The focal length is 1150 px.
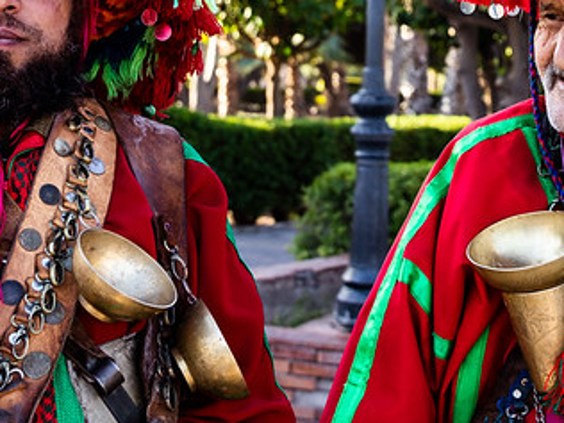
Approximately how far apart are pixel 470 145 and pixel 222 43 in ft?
69.7

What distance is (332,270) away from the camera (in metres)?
7.81

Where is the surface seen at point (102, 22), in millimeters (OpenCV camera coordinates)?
(-373, -393, 2377)

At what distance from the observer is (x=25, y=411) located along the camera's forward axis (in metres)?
1.90

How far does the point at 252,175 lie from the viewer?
1519 centimetres

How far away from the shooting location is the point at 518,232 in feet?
7.12

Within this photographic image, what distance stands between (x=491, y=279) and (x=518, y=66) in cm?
672

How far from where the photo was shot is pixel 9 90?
6.87ft

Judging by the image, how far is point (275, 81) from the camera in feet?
76.9

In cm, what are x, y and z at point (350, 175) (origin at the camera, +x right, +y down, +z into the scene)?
(51, -27, 864)

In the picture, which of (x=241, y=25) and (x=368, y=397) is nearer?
(x=368, y=397)

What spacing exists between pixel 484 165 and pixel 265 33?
19.4 meters

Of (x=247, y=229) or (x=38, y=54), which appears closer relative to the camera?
(x=38, y=54)

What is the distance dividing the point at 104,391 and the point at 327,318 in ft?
16.0

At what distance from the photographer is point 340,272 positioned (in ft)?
26.1

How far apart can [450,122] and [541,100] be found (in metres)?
15.2

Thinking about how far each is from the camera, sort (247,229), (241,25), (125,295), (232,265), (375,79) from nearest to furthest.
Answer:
(125,295), (232,265), (375,79), (247,229), (241,25)

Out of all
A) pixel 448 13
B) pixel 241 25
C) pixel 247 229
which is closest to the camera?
pixel 448 13

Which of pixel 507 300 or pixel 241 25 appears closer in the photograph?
pixel 507 300

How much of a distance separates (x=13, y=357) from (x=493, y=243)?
894 millimetres

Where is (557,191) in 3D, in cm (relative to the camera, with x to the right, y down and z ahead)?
(54, -4, 226)

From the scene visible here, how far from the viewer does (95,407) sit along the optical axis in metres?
2.02

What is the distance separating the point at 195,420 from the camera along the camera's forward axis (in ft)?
7.26
